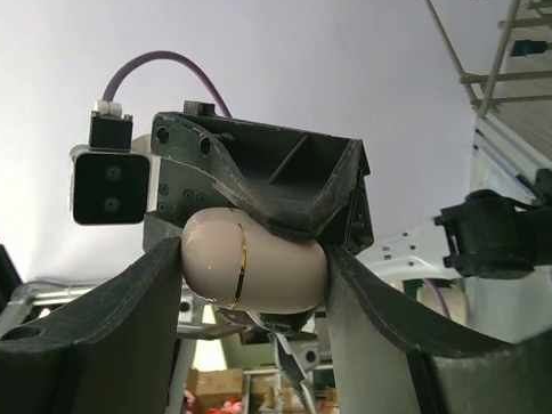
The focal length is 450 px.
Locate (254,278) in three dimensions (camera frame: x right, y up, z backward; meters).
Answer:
(-0.006, -0.021, -0.130)

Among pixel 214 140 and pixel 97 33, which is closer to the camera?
pixel 214 140

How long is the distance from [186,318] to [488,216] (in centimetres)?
58.6

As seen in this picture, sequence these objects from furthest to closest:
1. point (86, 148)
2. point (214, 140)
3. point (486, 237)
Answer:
point (486, 237) > point (86, 148) > point (214, 140)

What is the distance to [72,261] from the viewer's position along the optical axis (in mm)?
913

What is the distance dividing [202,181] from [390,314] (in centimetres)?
15.5

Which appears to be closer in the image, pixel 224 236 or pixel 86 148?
pixel 224 236

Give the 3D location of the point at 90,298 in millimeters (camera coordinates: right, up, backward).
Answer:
(-38, -19, -90)

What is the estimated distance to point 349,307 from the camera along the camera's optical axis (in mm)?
102

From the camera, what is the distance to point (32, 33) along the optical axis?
2.221 feet

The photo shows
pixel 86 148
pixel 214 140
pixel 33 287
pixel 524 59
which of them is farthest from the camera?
pixel 33 287

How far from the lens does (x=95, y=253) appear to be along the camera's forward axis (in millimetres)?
902

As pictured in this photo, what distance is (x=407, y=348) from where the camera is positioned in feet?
0.208

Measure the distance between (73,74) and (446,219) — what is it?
606 millimetres

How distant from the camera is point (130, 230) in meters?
0.870

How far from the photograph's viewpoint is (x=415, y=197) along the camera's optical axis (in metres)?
0.822

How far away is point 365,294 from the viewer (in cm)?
9.4

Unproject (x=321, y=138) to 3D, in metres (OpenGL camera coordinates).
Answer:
(0.020, 0.030, -0.195)

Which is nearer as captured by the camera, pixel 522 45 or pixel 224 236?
pixel 224 236

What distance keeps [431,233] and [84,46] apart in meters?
0.583

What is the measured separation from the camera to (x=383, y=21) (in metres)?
0.667

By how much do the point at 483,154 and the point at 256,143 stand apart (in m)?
0.633

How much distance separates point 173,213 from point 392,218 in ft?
2.197
